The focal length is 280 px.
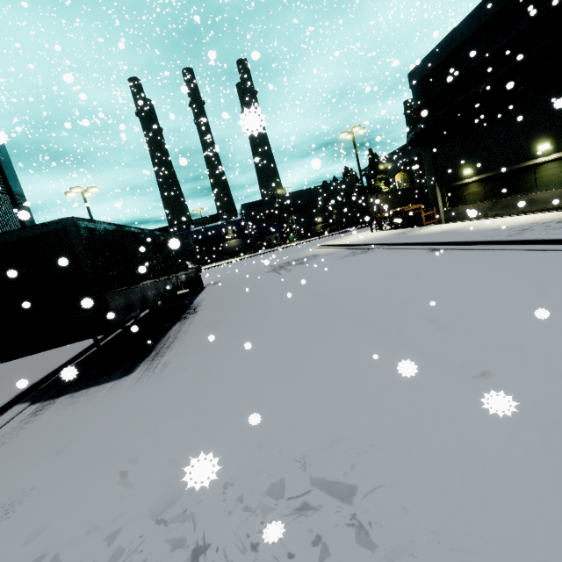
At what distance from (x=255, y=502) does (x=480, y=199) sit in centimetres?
2112

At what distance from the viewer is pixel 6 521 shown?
3318 mm

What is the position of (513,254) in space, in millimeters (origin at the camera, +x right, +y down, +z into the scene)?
(7342, -847, 8883)

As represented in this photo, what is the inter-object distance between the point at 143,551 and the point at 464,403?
360 centimetres

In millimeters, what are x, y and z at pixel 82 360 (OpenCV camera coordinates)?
(-6647, 2656, 9391)

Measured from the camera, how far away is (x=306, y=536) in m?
2.30

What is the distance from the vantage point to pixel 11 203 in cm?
1530

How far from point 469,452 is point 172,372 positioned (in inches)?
228

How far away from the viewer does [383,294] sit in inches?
324

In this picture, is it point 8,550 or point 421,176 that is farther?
point 421,176

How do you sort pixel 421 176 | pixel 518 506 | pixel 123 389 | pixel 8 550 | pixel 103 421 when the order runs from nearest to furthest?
pixel 518 506 < pixel 8 550 < pixel 103 421 < pixel 123 389 < pixel 421 176

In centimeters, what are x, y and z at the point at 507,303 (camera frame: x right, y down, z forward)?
(450, 44, 557)

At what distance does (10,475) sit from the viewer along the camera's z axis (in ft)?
13.8

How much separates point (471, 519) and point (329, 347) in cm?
361

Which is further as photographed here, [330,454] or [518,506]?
[330,454]

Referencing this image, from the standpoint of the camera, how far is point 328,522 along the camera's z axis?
238cm

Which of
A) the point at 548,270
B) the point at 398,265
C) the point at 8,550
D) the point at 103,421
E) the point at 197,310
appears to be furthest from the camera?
the point at 197,310

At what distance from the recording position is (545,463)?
239cm

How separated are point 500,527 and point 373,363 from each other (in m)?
2.65

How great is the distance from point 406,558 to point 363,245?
19970 millimetres

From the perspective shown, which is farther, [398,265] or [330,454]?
[398,265]

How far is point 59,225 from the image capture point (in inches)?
253

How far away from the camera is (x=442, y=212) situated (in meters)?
20.9
